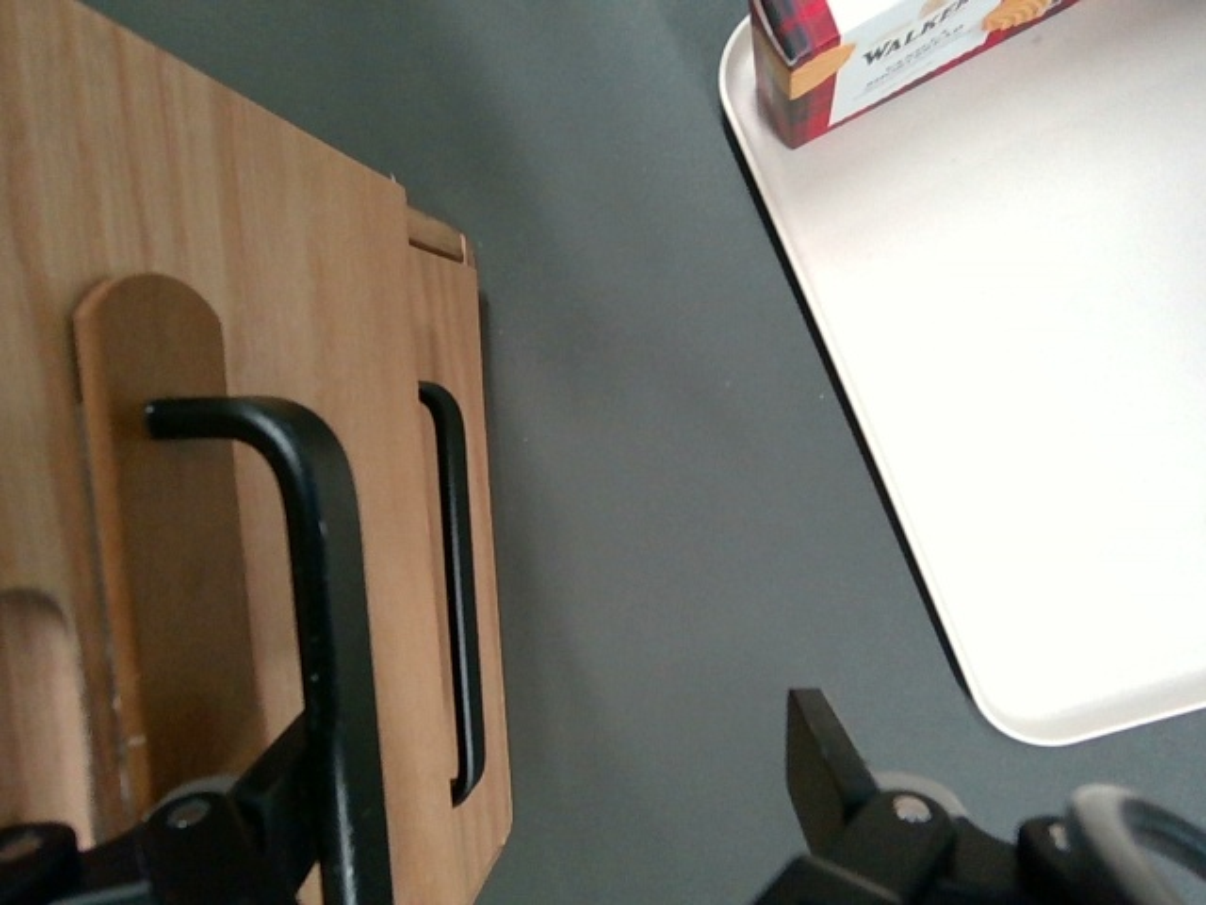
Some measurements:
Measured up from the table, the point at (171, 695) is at 269 millimeters.
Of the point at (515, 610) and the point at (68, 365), the point at (68, 365) is higher.
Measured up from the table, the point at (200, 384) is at 246 millimeters.
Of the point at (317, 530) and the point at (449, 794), the point at (317, 530) is higher.
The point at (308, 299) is 195 millimeters above the table.
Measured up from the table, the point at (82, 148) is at 258 millimeters.
